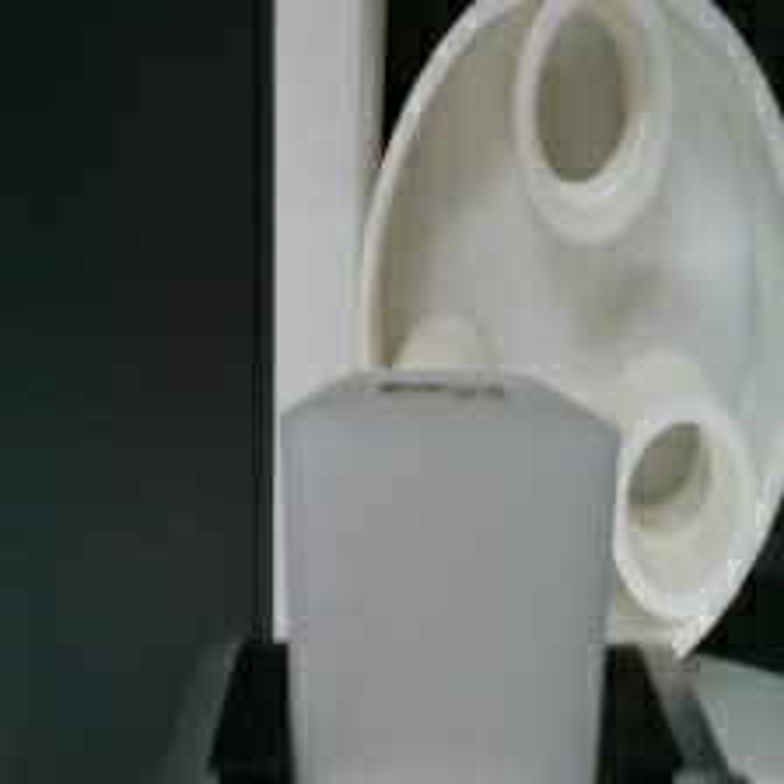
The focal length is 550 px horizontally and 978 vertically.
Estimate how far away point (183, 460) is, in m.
0.187
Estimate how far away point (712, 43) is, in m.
0.117
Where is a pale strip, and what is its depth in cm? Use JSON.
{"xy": [330, 176], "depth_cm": 13.2}
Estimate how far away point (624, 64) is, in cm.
13.4
